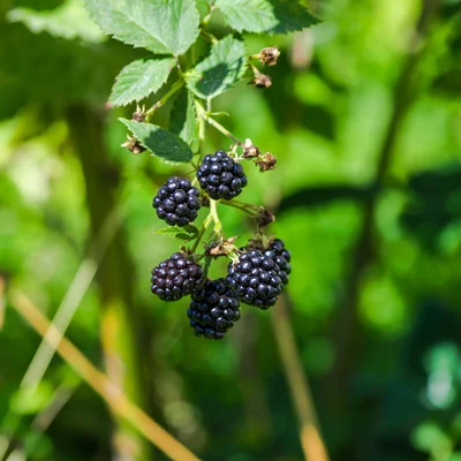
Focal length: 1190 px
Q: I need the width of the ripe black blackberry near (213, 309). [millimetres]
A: 16 millimetres
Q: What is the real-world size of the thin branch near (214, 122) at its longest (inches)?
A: 0.8 inches
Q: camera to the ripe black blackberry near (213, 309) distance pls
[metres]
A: 0.380 metres
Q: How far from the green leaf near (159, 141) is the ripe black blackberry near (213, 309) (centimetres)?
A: 5.7 centimetres
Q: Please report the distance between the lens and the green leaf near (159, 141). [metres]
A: 0.367 metres
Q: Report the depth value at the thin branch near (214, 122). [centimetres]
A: 38.2 centimetres
